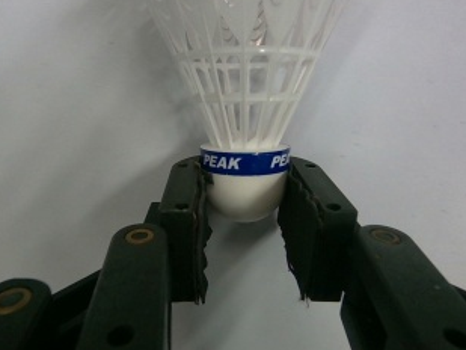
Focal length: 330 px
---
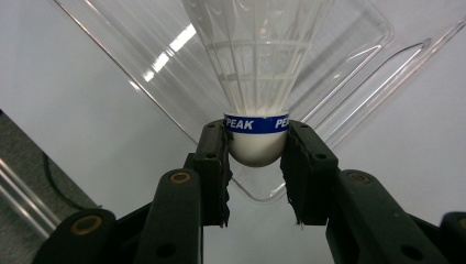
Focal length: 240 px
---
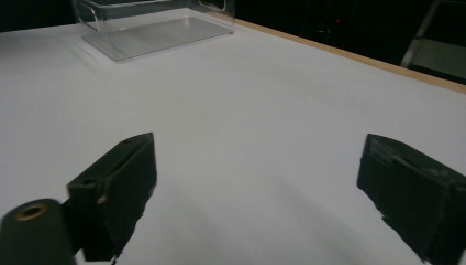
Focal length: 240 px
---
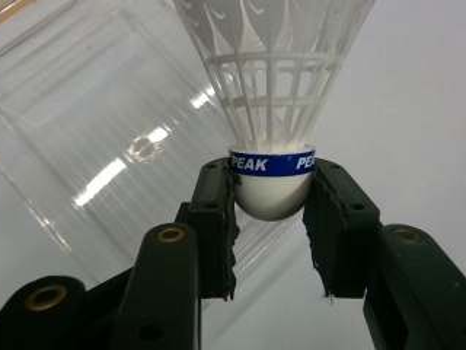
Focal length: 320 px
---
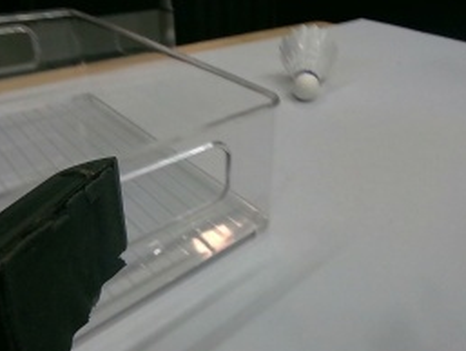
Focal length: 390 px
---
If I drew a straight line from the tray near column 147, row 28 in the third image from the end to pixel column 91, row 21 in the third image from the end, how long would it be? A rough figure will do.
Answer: It comes to 81 mm.
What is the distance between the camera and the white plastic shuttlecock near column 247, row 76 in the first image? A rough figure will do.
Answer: Estimated at 78 mm.
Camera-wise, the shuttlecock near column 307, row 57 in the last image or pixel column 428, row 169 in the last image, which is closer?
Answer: The closer one is pixel column 428, row 169 in the last image.
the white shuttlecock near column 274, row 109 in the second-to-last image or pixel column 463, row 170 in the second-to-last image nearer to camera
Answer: Closer: the white shuttlecock near column 274, row 109 in the second-to-last image
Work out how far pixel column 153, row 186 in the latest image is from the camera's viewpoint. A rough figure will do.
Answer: I'd say 226 mm.
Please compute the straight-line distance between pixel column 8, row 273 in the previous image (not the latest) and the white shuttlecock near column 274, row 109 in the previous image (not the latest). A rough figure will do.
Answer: It's about 280 mm.
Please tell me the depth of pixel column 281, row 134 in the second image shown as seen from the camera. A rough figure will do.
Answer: Depth: 96 mm.
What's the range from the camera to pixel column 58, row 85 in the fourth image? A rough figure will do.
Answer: The depth is 286 mm.
